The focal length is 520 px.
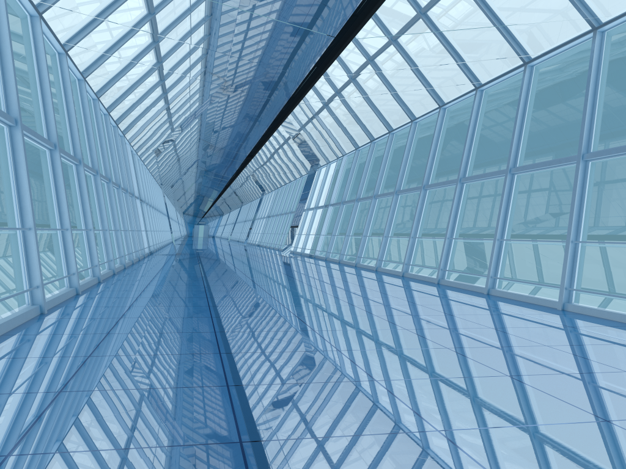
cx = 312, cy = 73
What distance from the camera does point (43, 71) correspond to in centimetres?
869

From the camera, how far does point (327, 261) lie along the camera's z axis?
774 inches

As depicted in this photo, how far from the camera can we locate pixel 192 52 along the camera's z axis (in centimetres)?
905

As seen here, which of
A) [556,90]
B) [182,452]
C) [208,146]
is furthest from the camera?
[556,90]

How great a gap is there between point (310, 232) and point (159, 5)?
17.7 meters

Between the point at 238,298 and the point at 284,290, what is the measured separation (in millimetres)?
1465

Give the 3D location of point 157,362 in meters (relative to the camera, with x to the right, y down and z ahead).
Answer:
(-1.17, 2.18, 3.90)

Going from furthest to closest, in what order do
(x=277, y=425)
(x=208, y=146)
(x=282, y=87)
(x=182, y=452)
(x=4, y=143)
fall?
(x=4, y=143) > (x=208, y=146) > (x=282, y=87) > (x=277, y=425) > (x=182, y=452)

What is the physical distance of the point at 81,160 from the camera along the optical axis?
10250mm

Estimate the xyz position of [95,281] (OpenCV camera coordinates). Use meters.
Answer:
(-3.98, 3.81, 9.48)

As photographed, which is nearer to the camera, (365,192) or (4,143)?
(4,143)

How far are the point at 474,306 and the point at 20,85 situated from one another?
25502 mm

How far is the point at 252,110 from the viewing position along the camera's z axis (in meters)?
12.1

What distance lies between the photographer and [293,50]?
794 centimetres

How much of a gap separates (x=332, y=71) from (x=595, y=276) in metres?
40.2

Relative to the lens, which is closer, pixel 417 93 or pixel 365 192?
pixel 417 93

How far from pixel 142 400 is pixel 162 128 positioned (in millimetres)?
14390

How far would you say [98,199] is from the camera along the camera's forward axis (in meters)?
12.0

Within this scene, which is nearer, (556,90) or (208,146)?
(208,146)

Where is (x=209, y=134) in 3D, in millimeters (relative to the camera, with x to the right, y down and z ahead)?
(-3178, 1874, 15970)

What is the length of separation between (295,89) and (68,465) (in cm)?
777

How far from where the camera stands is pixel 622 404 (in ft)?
10.4

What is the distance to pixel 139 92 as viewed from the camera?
41.9 ft
